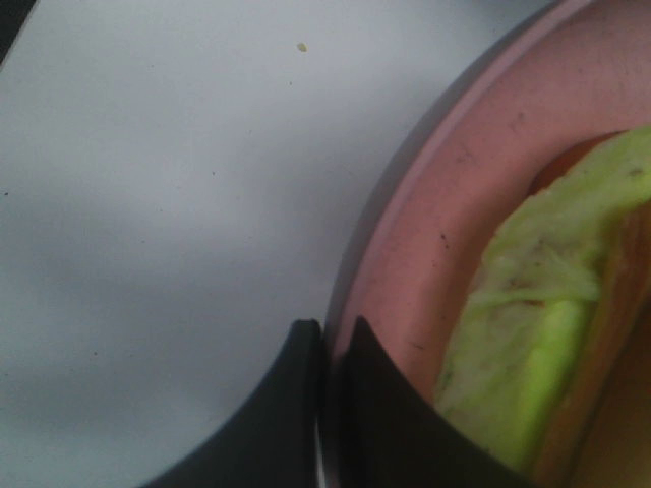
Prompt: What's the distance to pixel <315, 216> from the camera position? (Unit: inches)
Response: 9.6 inches

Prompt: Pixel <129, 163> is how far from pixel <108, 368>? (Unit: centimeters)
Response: 9.2 centimeters

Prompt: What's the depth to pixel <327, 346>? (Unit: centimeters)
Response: 10.4 centimeters

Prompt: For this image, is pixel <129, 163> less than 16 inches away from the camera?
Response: yes

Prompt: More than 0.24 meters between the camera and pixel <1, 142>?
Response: no

